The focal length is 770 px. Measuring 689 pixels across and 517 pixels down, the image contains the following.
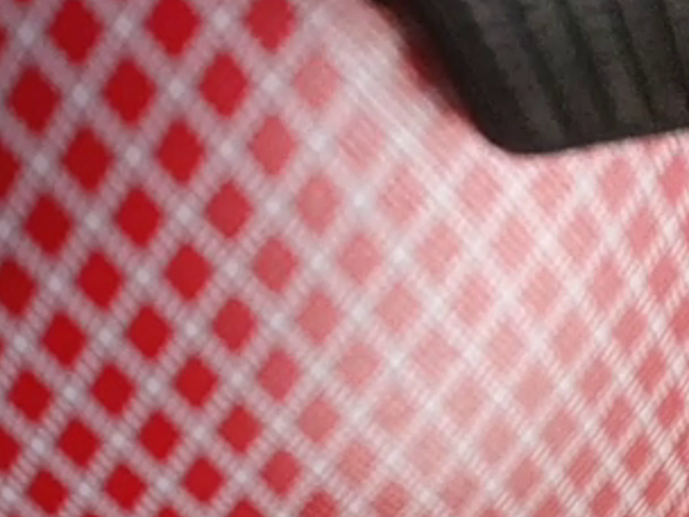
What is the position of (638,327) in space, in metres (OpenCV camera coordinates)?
(0.016, 0.004, 0.040)

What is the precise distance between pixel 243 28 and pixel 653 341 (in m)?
0.027

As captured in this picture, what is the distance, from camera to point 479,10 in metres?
0.025

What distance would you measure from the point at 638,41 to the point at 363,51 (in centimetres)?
1.1

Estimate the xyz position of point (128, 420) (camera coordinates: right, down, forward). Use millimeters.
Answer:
(-10, 7, 33)

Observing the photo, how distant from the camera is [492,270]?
3.6cm

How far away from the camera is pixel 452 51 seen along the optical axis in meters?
0.027

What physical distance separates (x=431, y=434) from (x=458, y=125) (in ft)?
0.049

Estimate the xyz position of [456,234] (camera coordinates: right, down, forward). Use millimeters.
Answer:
(5, -1, 35)

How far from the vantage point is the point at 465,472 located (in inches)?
1.52

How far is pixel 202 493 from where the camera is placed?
1.38 inches

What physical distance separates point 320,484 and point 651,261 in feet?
0.067

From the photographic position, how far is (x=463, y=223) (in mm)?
35

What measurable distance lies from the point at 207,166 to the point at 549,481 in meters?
0.025

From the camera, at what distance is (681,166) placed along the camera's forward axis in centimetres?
3.7

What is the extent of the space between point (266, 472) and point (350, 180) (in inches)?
0.57

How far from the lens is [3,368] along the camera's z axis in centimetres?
3.1

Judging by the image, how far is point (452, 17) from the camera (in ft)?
0.084
